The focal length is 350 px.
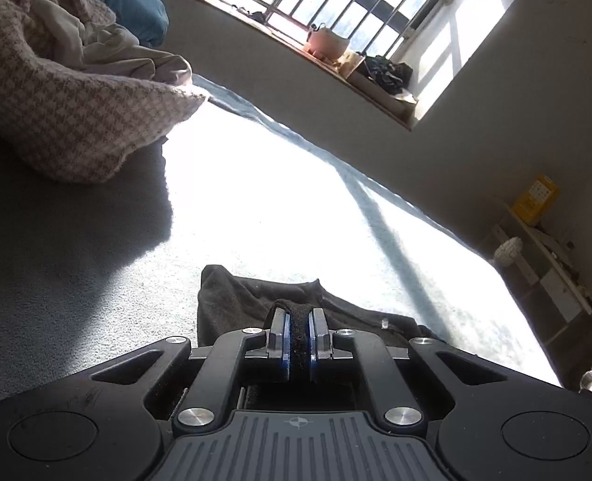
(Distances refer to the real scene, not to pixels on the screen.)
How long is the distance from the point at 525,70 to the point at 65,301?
1.859m

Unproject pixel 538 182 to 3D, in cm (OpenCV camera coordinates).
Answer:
(126.5, -29.8, 149.3)

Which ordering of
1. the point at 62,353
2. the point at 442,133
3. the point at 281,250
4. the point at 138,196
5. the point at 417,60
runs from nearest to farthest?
the point at 62,353 < the point at 138,196 < the point at 281,250 < the point at 442,133 < the point at 417,60

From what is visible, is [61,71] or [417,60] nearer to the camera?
[61,71]

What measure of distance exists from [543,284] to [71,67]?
176.5 cm

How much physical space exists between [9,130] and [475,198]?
6.073 ft

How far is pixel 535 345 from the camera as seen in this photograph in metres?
0.769

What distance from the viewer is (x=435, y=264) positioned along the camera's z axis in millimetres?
716

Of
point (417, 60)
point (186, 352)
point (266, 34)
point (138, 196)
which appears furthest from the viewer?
point (417, 60)

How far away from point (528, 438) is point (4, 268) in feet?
0.989

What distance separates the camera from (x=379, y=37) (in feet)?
6.118

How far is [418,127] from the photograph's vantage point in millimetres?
1485

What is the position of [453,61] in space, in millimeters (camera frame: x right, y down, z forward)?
(757, -863, 1410)

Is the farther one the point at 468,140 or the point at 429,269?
the point at 468,140

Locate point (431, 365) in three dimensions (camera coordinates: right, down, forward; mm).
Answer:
(33, 31, 78)

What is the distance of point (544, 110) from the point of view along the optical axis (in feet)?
4.472

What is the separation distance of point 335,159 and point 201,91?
0.517 meters

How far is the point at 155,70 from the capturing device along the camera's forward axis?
1.078 feet

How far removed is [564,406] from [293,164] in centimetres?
64.0

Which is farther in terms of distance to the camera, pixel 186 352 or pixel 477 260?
pixel 477 260

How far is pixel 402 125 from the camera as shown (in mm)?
1487

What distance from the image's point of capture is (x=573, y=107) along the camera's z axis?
1333 mm

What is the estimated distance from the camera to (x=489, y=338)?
60.3 cm
